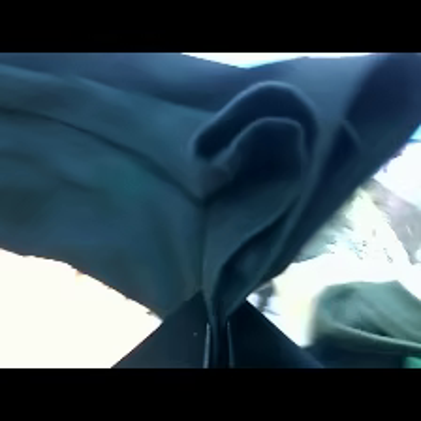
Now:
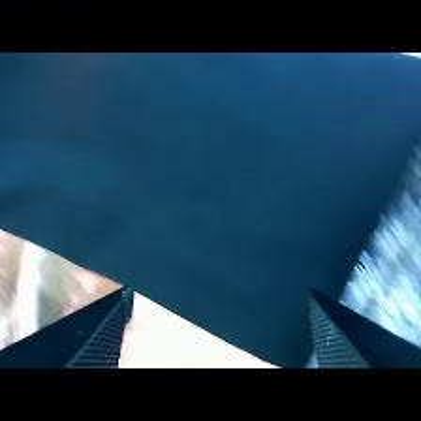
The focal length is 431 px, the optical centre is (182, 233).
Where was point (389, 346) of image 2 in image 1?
on the gripper
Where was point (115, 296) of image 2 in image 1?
on the gripper
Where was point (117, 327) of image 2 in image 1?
on the gripper
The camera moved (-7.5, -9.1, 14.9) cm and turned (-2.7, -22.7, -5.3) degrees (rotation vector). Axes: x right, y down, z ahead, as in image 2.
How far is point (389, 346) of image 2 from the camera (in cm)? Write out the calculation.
Match in image 1: it moves with the camera, so can't triangulate
Depth by eye ~ 11.4 cm
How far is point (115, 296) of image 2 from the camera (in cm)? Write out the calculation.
Match in image 1: it moves with the camera, so can't triangulate
Depth by eye ~ 15.4 cm
